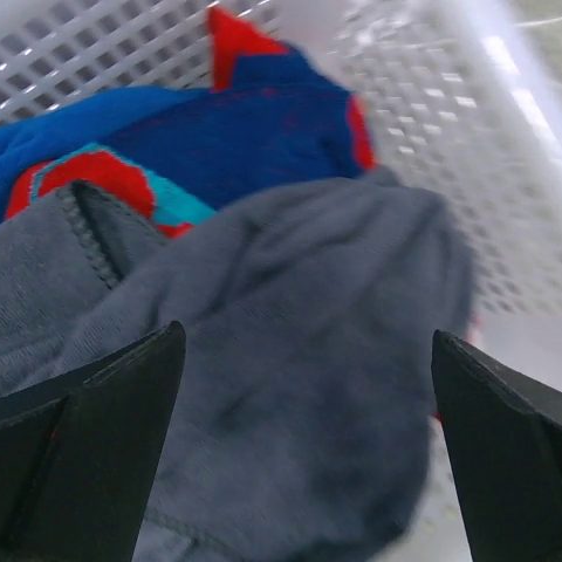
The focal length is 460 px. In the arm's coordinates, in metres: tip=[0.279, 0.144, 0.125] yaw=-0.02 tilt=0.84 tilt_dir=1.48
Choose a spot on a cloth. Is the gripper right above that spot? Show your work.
Cloth: pixel (309, 293)
Where the gripper would land: (305, 327)
Gap right in the image ~ 0.002 m
Gap up in the image ~ 0.013 m
Image right, in the arm's axes = (cos(yaw), sin(yaw)) = (cos(-0.02), sin(-0.02)) = (1.000, -0.020)
Image up, in the arm's axes = (-sin(yaw), cos(yaw)) = (0.020, 1.000)
Move = gap right * image right + gap up * image up = 0.002 * (1.000, -0.020) + 0.013 * (0.020, 1.000) = (0.002, 0.013) m
Goal = tip + move = (0.279, 0.144) + (0.002, 0.013) = (0.281, 0.157) m
Distance to move = sqrt(0.002**2 + 0.013**2) = 0.013 m
Lined up (within 0.02 m)? 0.013 < 0.02, so yes
